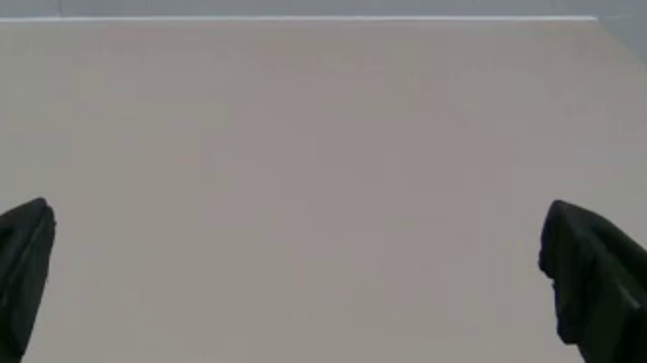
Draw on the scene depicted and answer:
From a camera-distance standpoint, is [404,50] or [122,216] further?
[404,50]

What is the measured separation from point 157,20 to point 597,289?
0.682 m

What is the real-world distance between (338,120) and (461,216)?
148 millimetres

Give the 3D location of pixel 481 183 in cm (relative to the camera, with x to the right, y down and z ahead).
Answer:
(11.6, 0.3, 49.3)

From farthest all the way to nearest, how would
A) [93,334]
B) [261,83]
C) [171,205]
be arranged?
[261,83]
[171,205]
[93,334]

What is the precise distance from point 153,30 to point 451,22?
32.8 cm

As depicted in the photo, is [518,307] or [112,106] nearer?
[518,307]

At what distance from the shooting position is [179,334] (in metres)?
0.348

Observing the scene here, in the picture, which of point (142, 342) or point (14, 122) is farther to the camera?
point (14, 122)

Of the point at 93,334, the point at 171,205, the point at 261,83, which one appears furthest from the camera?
the point at 261,83

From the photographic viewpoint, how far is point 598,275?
0.104 metres

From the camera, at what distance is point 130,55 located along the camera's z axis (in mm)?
634

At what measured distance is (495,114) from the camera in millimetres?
579

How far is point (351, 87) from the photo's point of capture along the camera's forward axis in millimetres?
605

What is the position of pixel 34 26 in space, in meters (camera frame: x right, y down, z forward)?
(-0.318, -0.170, 0.685)

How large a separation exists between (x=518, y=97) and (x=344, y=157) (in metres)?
0.198

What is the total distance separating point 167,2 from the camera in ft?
2.352

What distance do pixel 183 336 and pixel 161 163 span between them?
0.572ft

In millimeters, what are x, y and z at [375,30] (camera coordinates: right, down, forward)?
(53, -161, 715)

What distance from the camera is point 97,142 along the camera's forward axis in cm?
50.0

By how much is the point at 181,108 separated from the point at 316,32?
213mm

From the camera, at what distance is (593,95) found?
2.027 feet

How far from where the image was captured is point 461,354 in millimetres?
358
